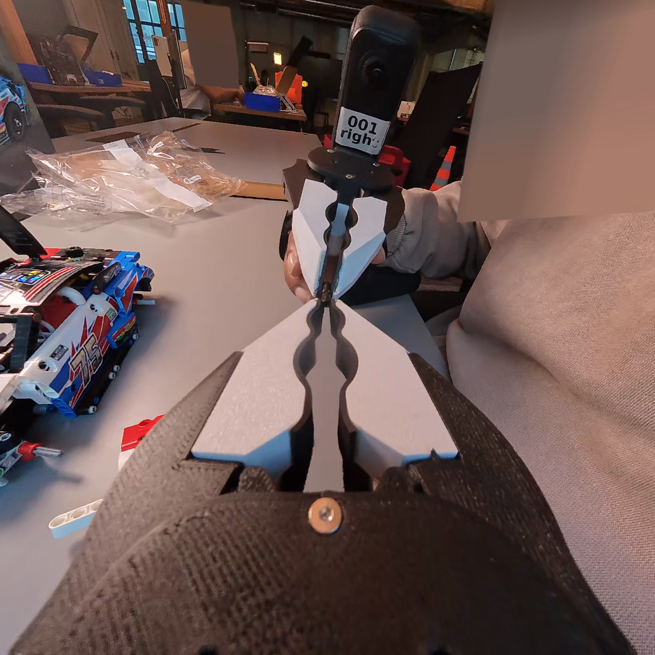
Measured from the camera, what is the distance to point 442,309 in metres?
0.467

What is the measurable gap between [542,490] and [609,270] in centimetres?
14.1

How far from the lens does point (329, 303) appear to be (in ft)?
0.475

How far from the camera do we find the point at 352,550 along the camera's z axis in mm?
46

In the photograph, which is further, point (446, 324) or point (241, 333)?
point (446, 324)

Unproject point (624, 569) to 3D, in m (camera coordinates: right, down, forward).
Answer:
(0.145, 0.118, 0.134)

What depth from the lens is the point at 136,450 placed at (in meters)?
0.065

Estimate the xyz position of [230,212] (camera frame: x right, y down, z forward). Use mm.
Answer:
(-195, -231, 552)

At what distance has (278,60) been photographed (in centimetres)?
471.4

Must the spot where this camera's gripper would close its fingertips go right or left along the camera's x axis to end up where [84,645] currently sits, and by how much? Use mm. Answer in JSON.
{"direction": "left", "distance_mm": 33}

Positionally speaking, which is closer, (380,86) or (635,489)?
(635,489)

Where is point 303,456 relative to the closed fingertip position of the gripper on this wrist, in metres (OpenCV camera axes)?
(-0.017, 0.106, 0.043)

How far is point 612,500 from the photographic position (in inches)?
5.76

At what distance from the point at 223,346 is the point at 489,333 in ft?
0.830

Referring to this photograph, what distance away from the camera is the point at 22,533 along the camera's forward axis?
0.491 feet

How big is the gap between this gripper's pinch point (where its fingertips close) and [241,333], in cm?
16.6

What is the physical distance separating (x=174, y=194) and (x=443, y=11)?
22.776ft

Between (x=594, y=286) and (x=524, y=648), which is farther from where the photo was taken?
(x=594, y=286)

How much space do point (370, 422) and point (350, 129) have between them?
0.238 metres

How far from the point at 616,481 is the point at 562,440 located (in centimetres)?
2.9

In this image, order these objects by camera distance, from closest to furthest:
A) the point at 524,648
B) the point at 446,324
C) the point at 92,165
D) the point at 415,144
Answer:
the point at 524,648, the point at 446,324, the point at 92,165, the point at 415,144

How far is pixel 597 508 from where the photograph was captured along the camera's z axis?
149mm

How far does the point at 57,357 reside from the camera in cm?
19.0

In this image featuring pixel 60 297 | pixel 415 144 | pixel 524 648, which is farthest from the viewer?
pixel 415 144

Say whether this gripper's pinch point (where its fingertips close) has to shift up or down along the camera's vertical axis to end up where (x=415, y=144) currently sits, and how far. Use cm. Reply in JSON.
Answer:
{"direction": "up", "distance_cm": 73.7}

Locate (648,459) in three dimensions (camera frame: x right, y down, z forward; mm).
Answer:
(161, 66, 138)

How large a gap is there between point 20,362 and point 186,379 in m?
0.099
